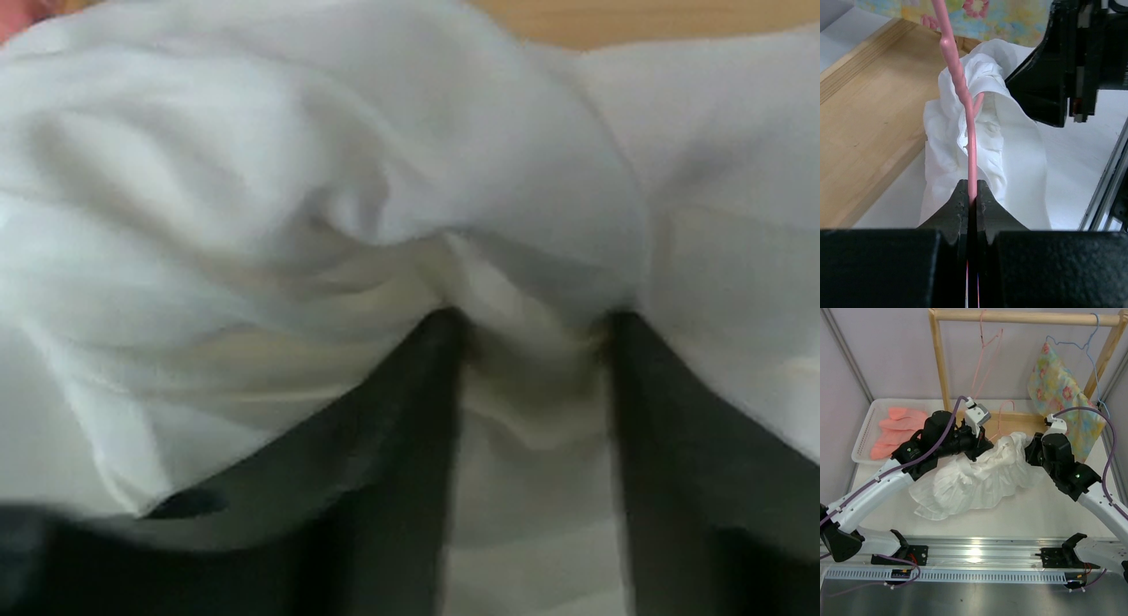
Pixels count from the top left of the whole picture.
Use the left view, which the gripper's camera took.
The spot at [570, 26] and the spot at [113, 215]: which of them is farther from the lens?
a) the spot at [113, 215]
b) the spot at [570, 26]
b)
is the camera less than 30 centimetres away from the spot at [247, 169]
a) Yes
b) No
a)
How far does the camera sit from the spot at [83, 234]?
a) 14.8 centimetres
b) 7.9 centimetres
a)
